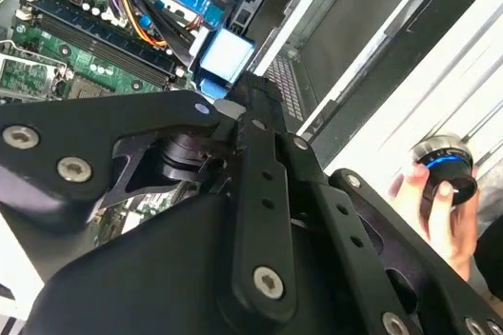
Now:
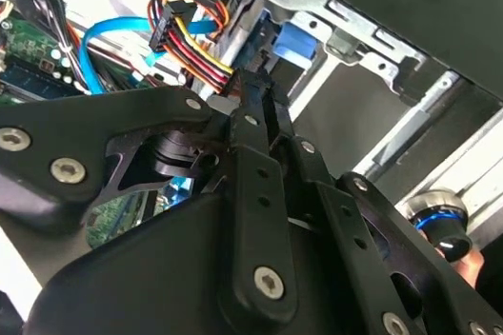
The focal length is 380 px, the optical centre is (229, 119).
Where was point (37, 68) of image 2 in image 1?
[67, 1]
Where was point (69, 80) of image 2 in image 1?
[96, 12]
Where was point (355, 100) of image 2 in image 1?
[366, 12]
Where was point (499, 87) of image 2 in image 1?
out of view
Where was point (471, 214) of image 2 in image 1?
[476, 161]
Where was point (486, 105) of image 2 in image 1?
out of view
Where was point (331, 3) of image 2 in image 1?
out of view
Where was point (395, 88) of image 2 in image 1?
out of view
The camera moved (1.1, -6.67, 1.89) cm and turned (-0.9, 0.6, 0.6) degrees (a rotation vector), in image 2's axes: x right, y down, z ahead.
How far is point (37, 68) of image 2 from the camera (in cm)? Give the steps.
Match in image 1: (67, 1)
Lens distortion: small
Without the rotation = (67, 1) rotated by (0.9, -0.6, -0.6) degrees = (60, -4)
Disparity in y = -4 − 68 = -72 px
Pixels from centre = -4 − 119 = -123 px
Depth = (focal length × move down − pixels from centre × move ahead) / disparity = (380 × (-6.67) − (-123) × 1.89) / (-72) = (-2534.6 − (-232.47)) / (-72) = -2302.13 / (-72) = 32.0 cm
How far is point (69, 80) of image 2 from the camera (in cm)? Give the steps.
Match in image 1: (96, 12)
Lens distortion: small
Without the rotation = (96, 12) rotated by (0.9, -0.6, -0.6) degrees = (90, 7)
Disparity in y = 7 − 80 = -73 px
Pixels from centre = 7 − 119 = -112 px
Depth = (focal length × move down − pixels from centre × move ahead) / disparity = (380 × (-6.67) − (-112) × 1.89) / (-73) = (-2534.6 − (-211.68)) / (-73) = -2322.92 / (-73) = 31.8 cm
